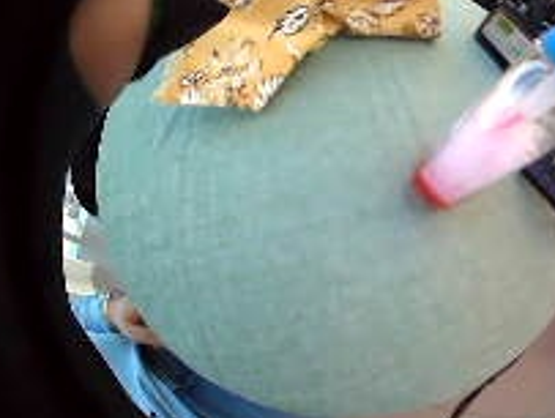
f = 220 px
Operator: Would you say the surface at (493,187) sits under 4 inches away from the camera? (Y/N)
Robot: N
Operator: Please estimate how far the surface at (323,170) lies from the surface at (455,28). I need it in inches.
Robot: roughly 14.8 inches
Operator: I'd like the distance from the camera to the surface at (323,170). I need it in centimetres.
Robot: I'd say 18.4 centimetres.
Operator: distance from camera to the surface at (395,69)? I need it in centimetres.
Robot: The surface at (395,69) sits about 19.9 centimetres away.
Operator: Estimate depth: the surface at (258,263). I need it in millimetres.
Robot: The depth is 176 millimetres.
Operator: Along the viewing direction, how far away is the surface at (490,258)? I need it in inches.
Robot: The camera is 5.3 inches from the surface at (490,258).
